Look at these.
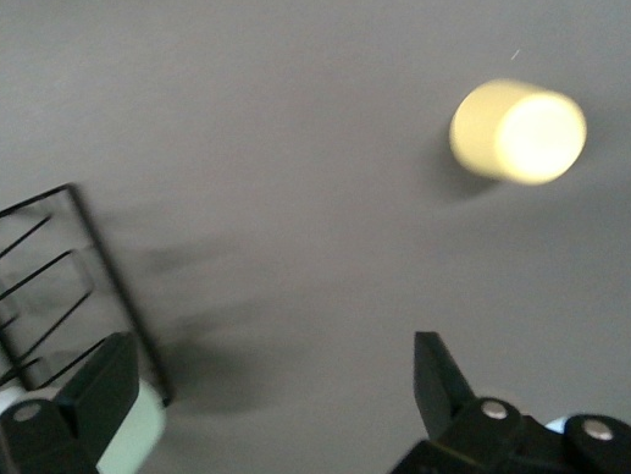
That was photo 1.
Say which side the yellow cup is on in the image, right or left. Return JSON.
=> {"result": "right"}
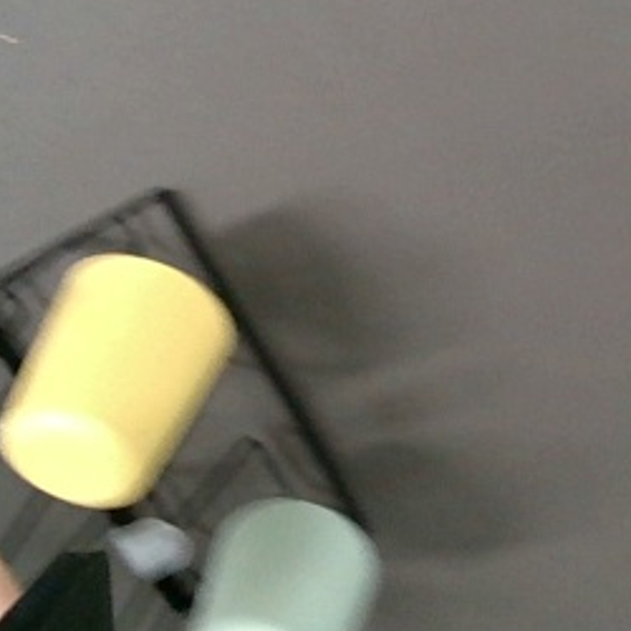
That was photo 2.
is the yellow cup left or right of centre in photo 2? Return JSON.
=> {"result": "left"}
